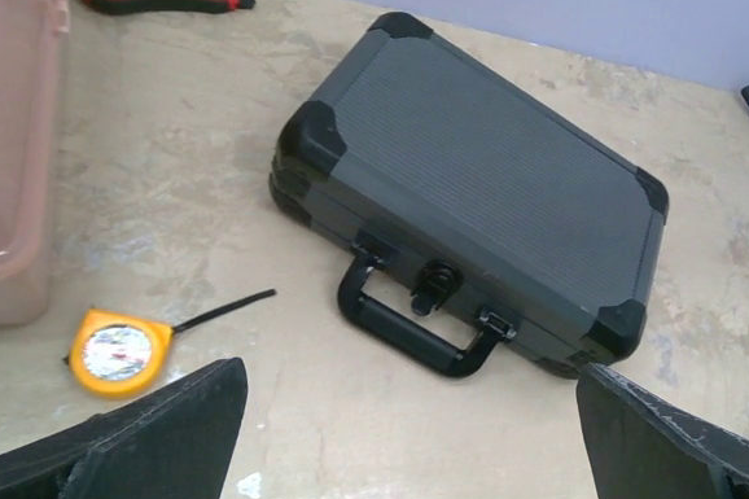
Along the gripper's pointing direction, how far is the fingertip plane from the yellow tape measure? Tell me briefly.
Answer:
The yellow tape measure is 0.142m ahead.
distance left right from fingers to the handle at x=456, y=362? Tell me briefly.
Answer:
0.022m right to line up with the handle at x=456, y=362.
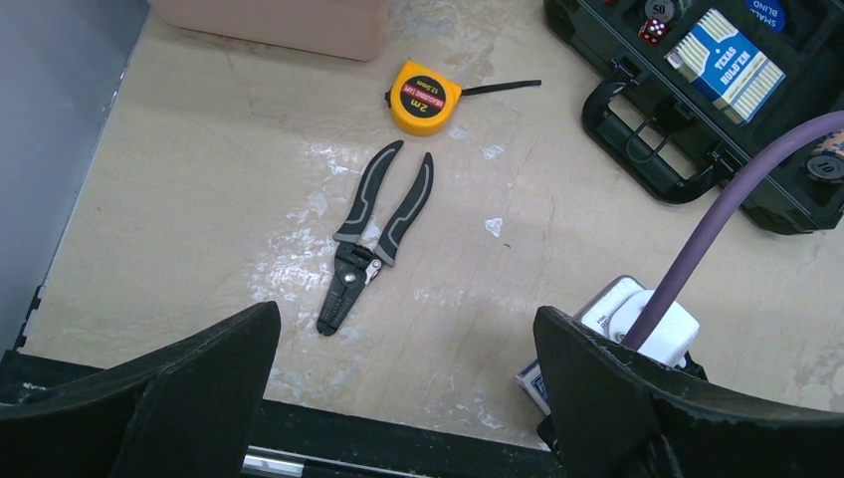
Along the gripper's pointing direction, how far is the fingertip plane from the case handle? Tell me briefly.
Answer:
The case handle is 0.219m ahead.
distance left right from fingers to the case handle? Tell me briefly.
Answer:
0.237m right to line up with the case handle.
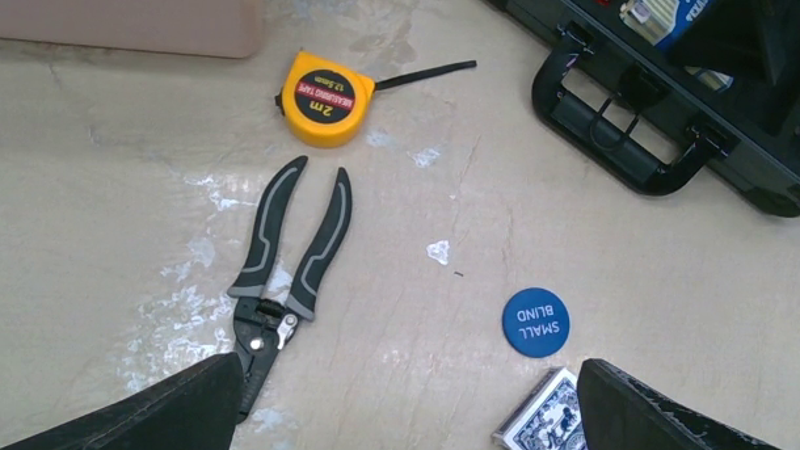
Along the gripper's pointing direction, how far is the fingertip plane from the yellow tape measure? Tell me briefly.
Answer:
The yellow tape measure is 0.259m ahead.
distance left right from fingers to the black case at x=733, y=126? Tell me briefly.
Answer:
0.219m right to line up with the black case.
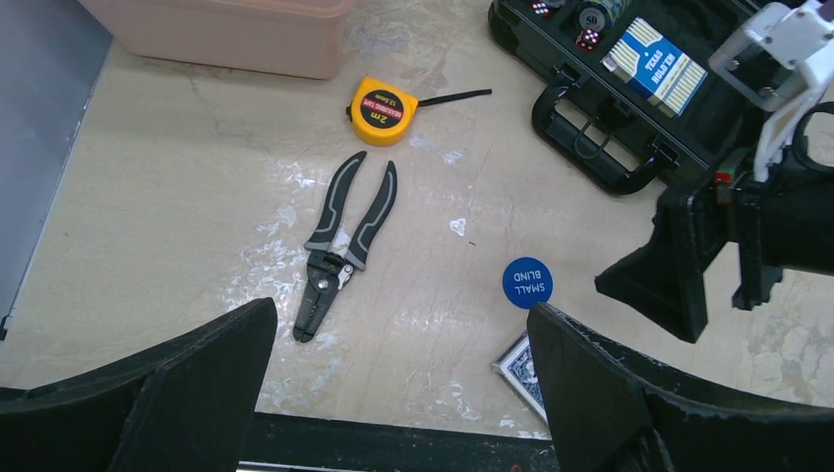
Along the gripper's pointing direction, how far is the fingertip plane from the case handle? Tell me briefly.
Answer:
The case handle is 0.243m ahead.
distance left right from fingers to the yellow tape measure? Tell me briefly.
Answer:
0.028m left to line up with the yellow tape measure.
